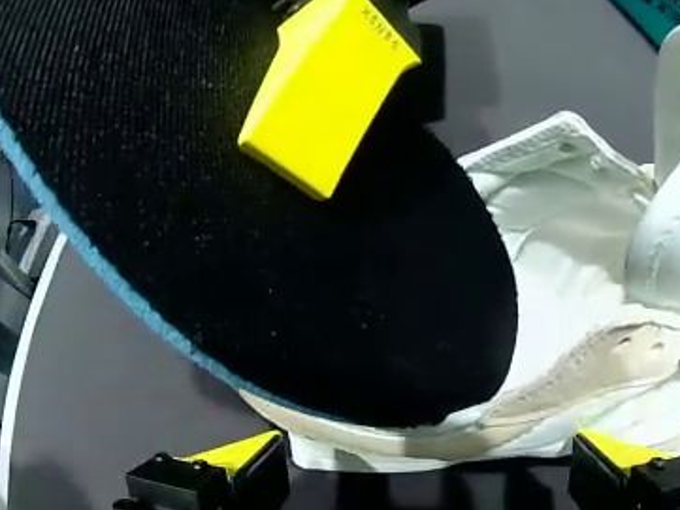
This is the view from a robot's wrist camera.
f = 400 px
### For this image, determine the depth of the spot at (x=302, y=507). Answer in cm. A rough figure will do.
16cm

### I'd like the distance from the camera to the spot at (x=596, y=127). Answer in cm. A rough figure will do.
25cm

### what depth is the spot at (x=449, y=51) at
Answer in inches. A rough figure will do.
14in

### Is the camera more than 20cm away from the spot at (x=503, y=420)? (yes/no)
no

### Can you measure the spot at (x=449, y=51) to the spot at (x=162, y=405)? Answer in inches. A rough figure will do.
15in

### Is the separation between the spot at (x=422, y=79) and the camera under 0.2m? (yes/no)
no

